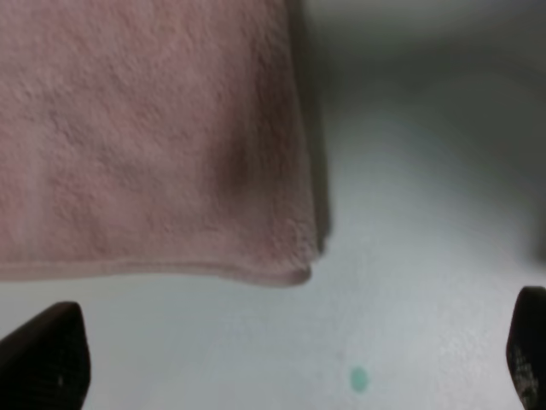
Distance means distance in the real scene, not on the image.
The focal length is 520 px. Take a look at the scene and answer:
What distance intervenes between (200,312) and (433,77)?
0.122 metres

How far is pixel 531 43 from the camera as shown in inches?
5.36

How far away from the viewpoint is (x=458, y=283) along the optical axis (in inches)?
6.19

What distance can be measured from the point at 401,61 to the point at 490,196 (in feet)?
0.152

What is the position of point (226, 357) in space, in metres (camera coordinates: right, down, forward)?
(-0.018, 0.060, 0.204)

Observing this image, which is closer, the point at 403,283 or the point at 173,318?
the point at 403,283

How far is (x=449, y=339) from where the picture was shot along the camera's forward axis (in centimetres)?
16.2

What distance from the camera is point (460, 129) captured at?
148 millimetres

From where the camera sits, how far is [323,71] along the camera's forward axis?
0.162 meters

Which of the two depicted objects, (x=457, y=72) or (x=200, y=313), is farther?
(x=200, y=313)

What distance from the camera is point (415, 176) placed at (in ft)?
0.512

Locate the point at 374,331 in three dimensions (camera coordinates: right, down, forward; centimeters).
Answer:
(3.4, 4.3, 17.3)

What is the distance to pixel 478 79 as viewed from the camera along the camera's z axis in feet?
0.471

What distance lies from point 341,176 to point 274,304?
55mm

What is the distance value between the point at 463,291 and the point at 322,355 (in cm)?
5.5

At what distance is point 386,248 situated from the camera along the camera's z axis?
0.165 metres

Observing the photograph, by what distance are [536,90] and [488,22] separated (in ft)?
0.072

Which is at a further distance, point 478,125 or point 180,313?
point 180,313

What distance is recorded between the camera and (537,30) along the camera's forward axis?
0.442ft

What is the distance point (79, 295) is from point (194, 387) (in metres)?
0.067

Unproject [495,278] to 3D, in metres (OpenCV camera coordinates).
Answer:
(0.065, 0.022, 0.152)
